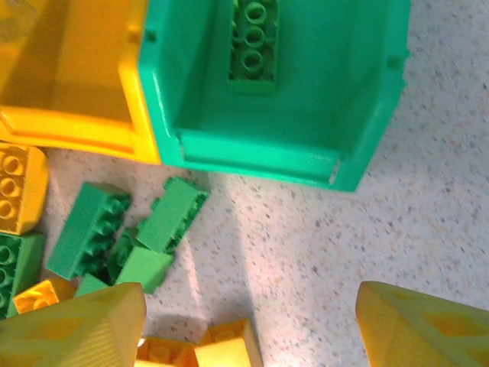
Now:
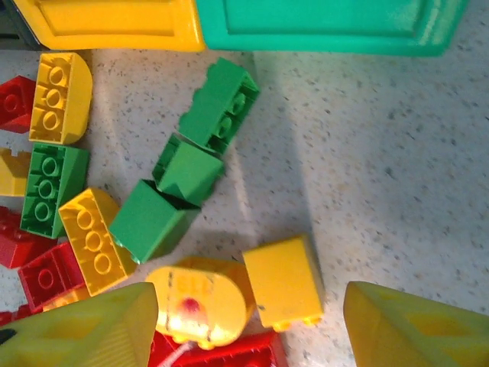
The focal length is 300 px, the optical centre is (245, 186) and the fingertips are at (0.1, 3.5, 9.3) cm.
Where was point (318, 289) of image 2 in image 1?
out of view
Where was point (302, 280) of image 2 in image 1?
out of view
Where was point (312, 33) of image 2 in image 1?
[255, 168]
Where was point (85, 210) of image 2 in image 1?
[43, 299]
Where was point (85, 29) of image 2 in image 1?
[44, 133]
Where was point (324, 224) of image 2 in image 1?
[263, 311]
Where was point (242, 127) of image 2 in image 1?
[194, 223]
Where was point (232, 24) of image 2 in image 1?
[187, 153]
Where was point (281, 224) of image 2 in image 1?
[227, 310]
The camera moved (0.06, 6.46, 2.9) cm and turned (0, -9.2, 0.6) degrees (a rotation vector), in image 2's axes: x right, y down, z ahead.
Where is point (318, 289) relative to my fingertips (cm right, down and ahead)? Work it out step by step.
Match in image 1: out of view, so can't triangulate
Depth by eye ≈ 15.0 cm
Right of the camera = (x - centre x) · depth / focal length = (318 - 245) · 15.0 / 300 = 3.6 cm
Down from the camera = (y - centre y) · depth / focal length = (289 - 186) · 15.0 / 300 = 5.2 cm
From the fingertips = (right, down, depth) - fingertips = (3.6, 5.2, 15.0) - (0.1, 3.5, 9.3) = (3.5, 1.7, 5.7) cm
Between the fingers? no
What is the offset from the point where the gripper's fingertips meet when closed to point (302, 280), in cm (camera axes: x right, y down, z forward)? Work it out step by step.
Match in image 1: out of view, so can't triangulate
Depth by eye ≈ 14.5 cm
Right of the camera = (x - centre x) · depth / focal length = (302 - 245) · 14.5 / 300 = 2.8 cm
Down from the camera = (y - centre y) · depth / focal length = (280 - 186) · 14.5 / 300 = 4.5 cm
From the fingertips = (right, down, depth) - fingertips = (2.8, 4.5, 14.5) - (0.1, 3.5, 9.3) = (2.7, 1.0, 5.2) cm
Between the fingers? no
